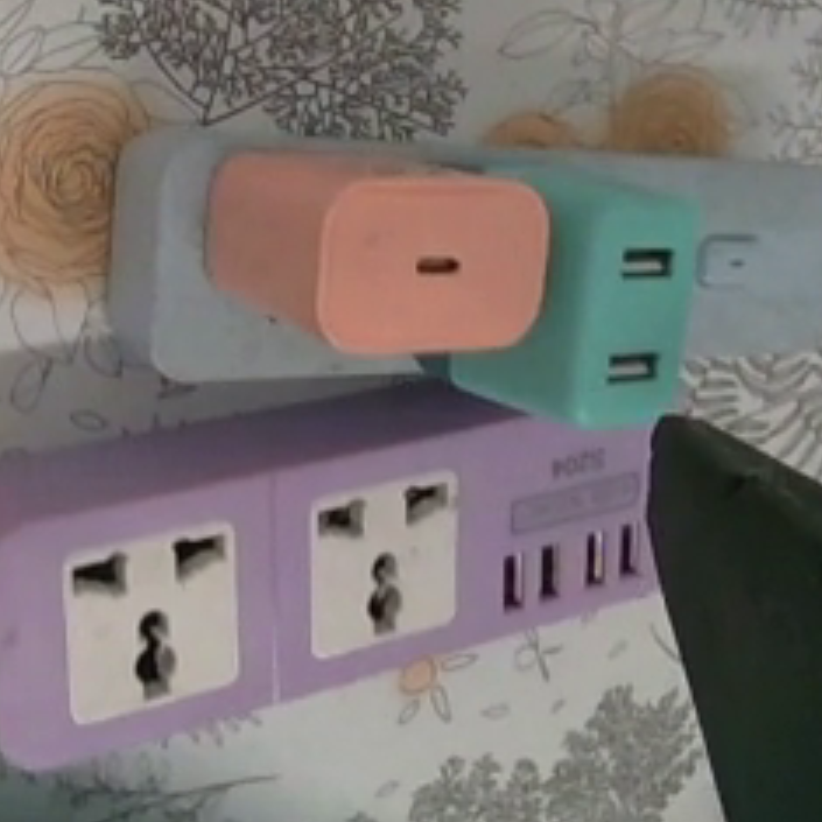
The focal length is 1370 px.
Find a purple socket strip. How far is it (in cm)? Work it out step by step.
Position in the image: (225, 491)
Edges: (275, 411), (326, 686)
Size in the image = √((326 - 275)² + (686 - 411)²) = 280 px
Actual size ≈ 5.5 cm
Distance from the camera = focal length · actual size / size in the image = 1370 · 5.5 / 280 = 26.9 cm
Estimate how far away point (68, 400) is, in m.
0.268
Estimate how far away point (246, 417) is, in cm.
28.2
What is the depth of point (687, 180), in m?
0.289
